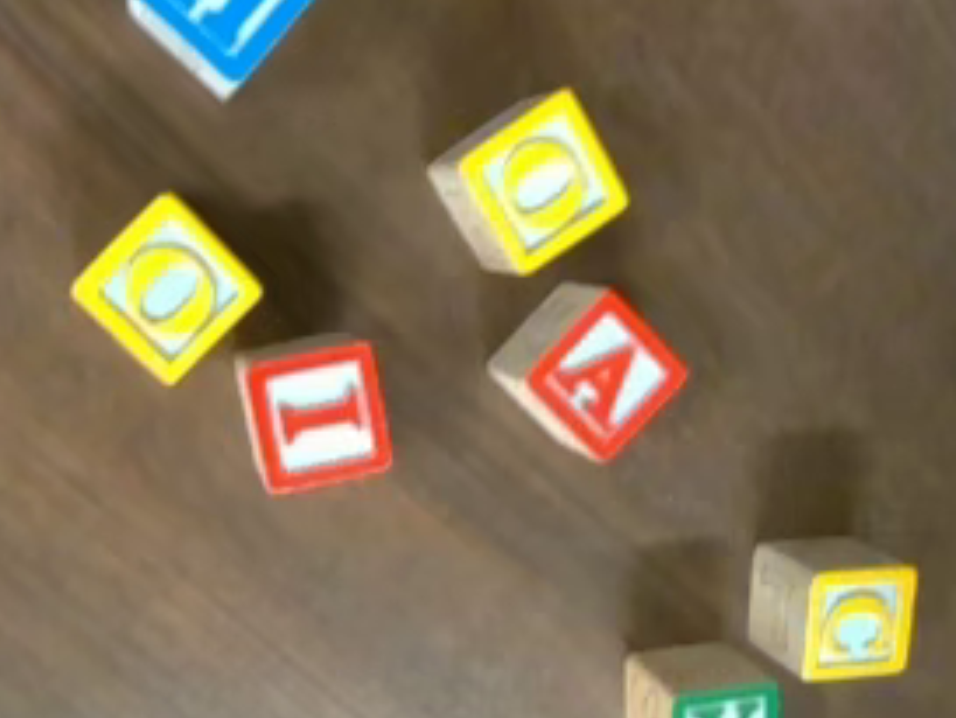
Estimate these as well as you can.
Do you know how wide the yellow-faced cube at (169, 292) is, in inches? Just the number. 1.2
